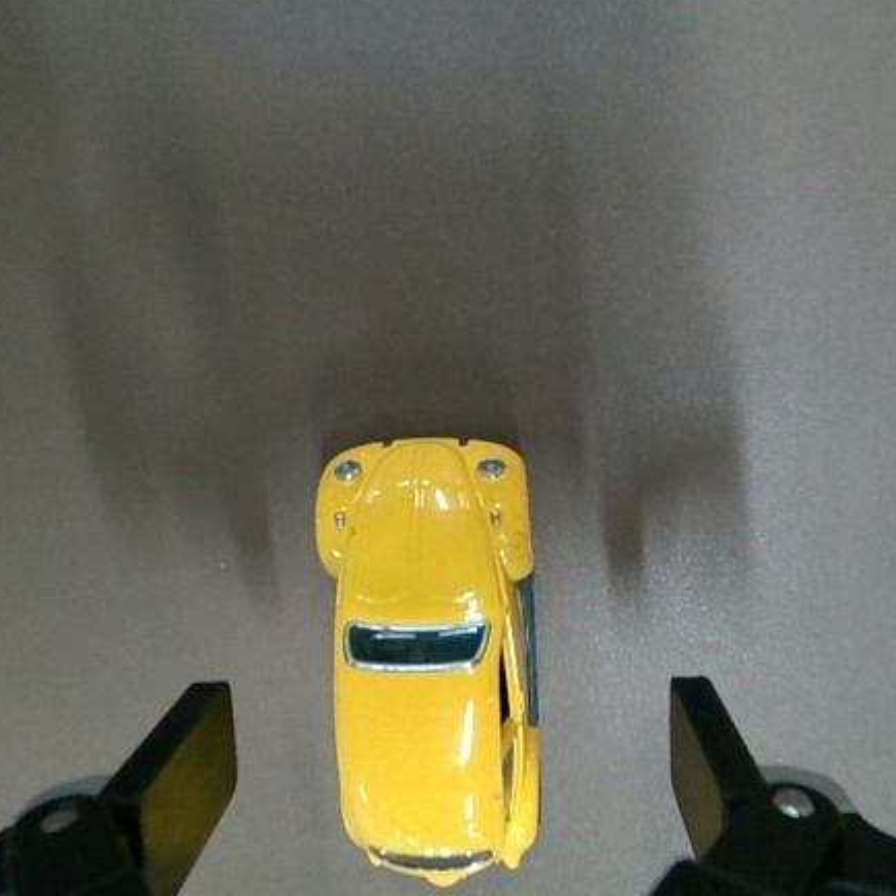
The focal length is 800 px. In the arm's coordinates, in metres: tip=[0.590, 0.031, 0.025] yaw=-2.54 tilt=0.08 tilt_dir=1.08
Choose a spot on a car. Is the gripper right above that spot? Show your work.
Car: at (432, 657)
Where the gripper would land: (454, 694)
Error right in the picture ≈ -0.002 m
Error up in the picture ≈ 0.013 m
Picture right, in the arm's axes = (cos(yaw), sin(yaw)) = (cos(-2.54), sin(-2.54)) = (-0.824, -0.566)
Picture up, in the arm's axes = (-sin(yaw), cos(yaw)) = (0.566, -0.824)
Move = error right · picture right + error up · picture up = -0.002 · (-0.824, -0.566) + 0.013 · (0.566, -0.824) = (0.009, -0.010) m
Goal = tip + move = (0.590, 0.031) + (0.009, -0.010) = (0.599, 0.021) m
Distance to move = √(0.009² + (-0.010)²) = 0.013 m
Lined up (within 0.02 m)? 0.013 < 0.02, so yes
